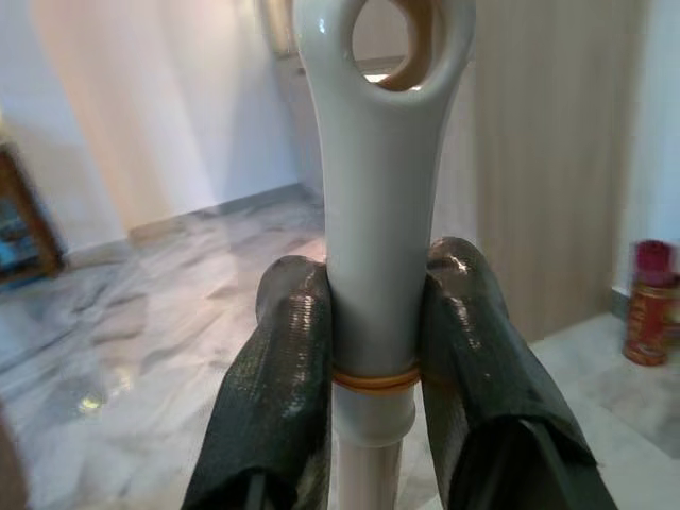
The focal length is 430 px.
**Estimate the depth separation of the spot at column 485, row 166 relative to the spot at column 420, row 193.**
82.4 centimeters.

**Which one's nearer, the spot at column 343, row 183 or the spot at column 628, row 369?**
The spot at column 343, row 183.

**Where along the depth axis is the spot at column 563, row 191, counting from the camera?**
99.5 centimeters.

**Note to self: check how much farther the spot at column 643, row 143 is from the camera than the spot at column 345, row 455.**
87.3 centimeters.

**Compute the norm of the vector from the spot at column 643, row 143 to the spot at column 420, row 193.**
114.8 centimeters.

